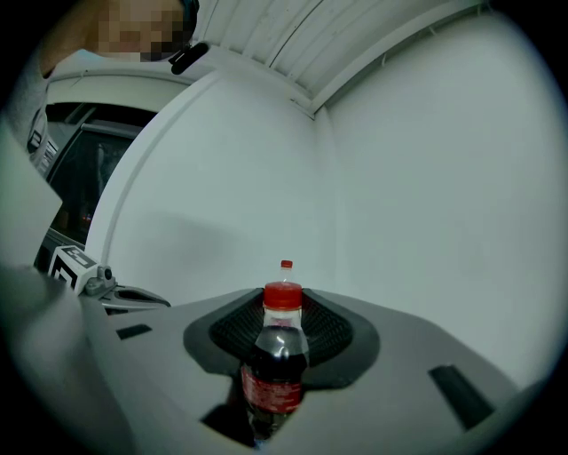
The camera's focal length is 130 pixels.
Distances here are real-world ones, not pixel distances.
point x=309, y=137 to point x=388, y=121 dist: 60.8 cm
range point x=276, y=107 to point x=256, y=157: 62.9 cm
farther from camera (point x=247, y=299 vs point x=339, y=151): point x=339, y=151
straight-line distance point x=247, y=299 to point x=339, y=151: 101.3 cm
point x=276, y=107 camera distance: 87.5 cm
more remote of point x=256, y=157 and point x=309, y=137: point x=309, y=137
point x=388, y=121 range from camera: 53.5 cm
